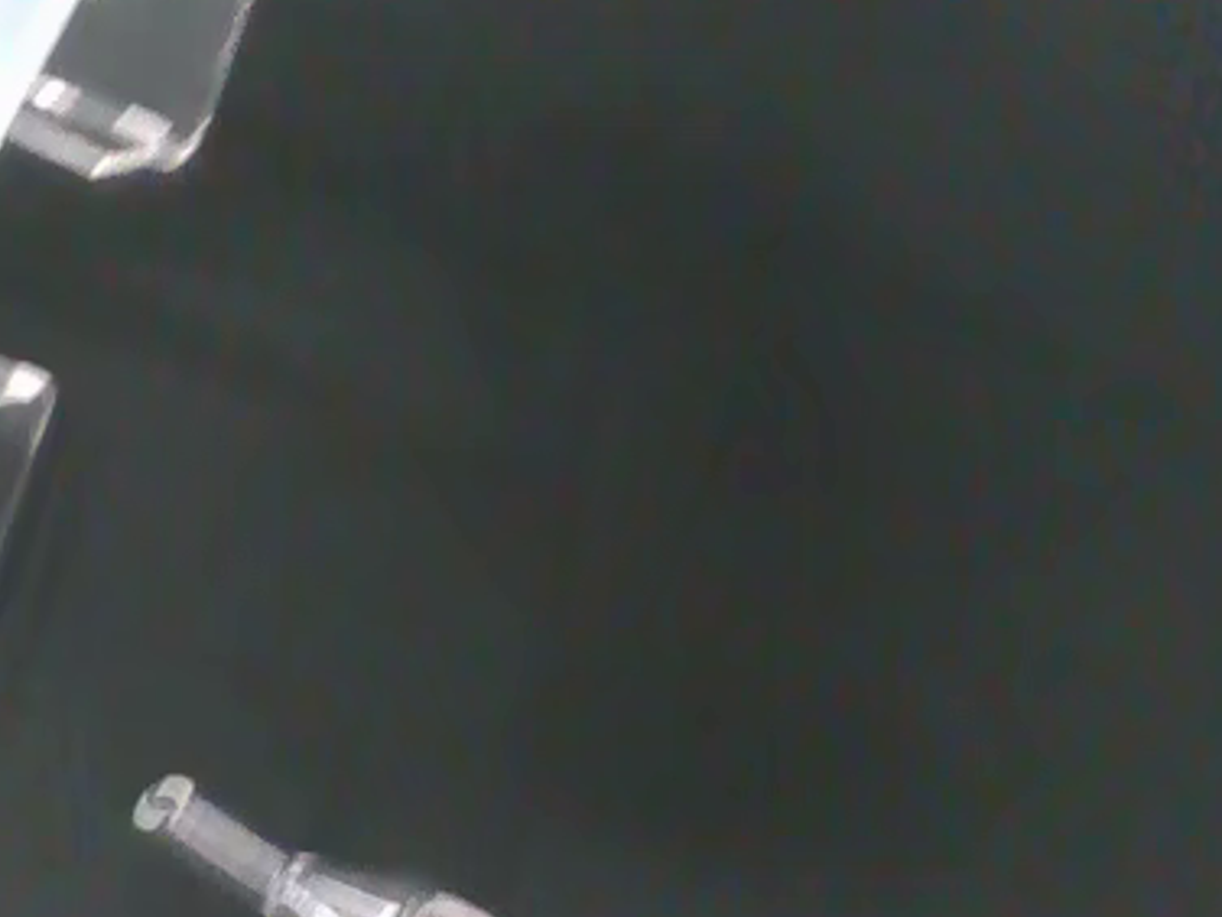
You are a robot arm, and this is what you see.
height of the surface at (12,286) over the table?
Its height is 0 millimeters.

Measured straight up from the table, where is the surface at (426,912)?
Its height is 16 millimeters.

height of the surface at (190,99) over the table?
Its height is 186 millimeters.

